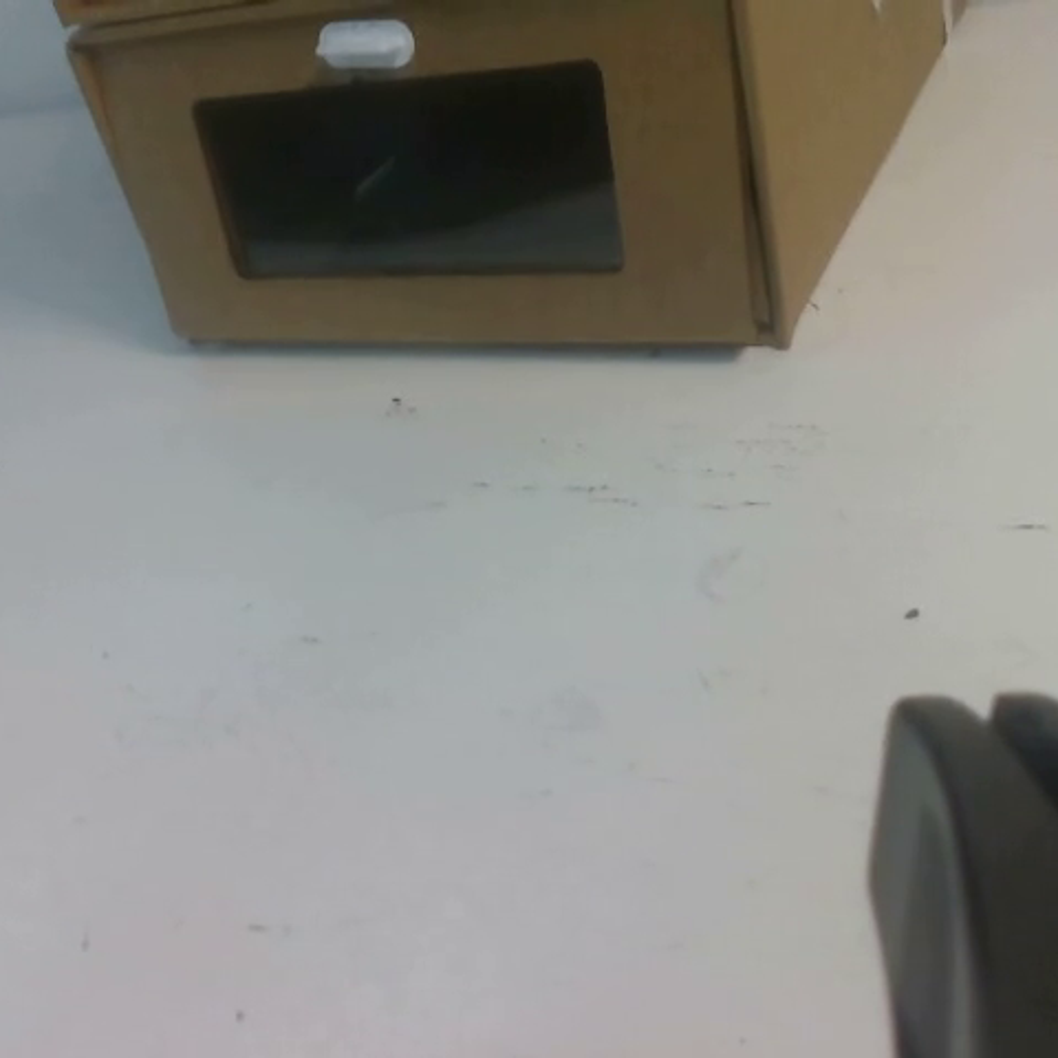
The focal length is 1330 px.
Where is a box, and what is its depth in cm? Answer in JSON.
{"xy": [571, 170], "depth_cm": 46.1}
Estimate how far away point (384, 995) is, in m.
0.304
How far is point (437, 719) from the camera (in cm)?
37.2
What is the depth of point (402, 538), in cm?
44.8
